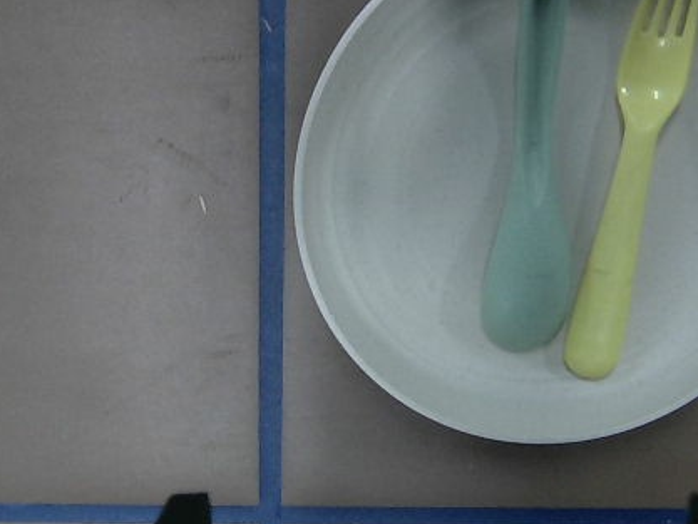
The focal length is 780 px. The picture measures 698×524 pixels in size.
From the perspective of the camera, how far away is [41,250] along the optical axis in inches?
12.42

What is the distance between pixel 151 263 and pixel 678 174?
0.717 feet

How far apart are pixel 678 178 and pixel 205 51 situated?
0.196 metres

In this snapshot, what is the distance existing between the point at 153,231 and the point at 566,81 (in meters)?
0.175

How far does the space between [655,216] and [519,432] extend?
107 mm

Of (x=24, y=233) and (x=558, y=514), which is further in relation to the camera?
(x=558, y=514)

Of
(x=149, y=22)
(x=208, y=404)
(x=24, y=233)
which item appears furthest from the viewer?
(x=208, y=404)

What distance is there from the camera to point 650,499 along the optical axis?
0.356m

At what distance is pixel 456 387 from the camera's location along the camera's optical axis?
0.336 meters

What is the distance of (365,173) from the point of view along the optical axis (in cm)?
31.1

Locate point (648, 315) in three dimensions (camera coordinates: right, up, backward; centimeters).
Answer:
(12.9, -2.3, -33.1)

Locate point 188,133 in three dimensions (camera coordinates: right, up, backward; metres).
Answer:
(-0.063, 0.050, -0.305)

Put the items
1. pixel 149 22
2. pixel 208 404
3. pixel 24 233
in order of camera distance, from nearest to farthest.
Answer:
pixel 149 22, pixel 24 233, pixel 208 404

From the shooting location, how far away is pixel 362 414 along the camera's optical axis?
340mm

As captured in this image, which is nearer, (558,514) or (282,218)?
(282,218)

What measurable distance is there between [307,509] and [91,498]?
96 mm

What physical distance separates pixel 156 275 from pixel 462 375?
0.448ft

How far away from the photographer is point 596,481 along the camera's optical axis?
13.88 inches

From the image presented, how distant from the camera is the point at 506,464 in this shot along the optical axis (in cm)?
34.9

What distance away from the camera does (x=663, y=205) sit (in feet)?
1.045

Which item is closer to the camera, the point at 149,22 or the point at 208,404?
the point at 149,22

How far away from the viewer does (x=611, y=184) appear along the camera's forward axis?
1.000 feet

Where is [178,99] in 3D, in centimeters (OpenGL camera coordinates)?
(-6.6, 6.3, -30.1)
